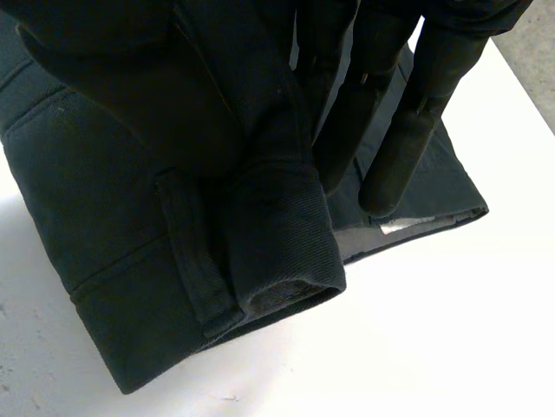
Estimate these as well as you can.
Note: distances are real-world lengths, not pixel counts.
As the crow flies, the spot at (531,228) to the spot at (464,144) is 122 mm.
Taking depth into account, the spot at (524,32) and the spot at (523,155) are 284 mm apart.
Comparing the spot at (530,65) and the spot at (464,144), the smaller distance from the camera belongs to the spot at (464,144).
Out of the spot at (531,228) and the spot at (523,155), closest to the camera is the spot at (531,228).
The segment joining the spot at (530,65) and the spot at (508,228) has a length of 422 mm.
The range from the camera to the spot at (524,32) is 589 mm.
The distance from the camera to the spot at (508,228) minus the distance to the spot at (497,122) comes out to -104 mm.
